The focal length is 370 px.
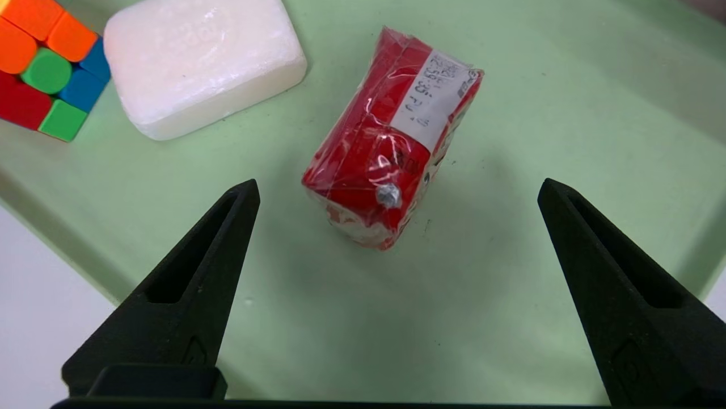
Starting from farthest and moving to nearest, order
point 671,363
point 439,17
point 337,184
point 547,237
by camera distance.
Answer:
point 439,17
point 547,237
point 337,184
point 671,363

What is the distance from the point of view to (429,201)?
17.6cm

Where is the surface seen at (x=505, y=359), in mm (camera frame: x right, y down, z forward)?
(62, 68, 163)

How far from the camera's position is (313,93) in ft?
0.616

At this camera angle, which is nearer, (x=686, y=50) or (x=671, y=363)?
(x=671, y=363)

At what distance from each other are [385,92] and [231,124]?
0.127m

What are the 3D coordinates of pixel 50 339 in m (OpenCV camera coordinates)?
(-0.154, 0.064, 0.178)

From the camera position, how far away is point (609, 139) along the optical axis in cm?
17.5

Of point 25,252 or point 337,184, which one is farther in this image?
point 25,252

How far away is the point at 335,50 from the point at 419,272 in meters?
0.121

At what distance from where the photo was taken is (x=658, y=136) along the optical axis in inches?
6.86

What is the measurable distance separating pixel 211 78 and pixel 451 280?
141 mm

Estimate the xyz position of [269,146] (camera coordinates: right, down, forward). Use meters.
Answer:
(-0.049, -0.030, 0.185)

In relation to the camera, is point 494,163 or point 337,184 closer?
point 337,184

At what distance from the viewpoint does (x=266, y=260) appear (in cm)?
17.6

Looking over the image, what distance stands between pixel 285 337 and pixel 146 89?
5.04 inches

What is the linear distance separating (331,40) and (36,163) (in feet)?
0.549

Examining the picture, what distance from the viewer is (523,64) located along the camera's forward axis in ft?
0.603

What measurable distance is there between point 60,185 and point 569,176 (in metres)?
0.255

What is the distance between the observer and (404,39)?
90 mm

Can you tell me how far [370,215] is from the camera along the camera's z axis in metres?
0.087

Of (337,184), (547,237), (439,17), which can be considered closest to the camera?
(337,184)

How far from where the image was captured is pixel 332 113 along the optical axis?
0.185 metres
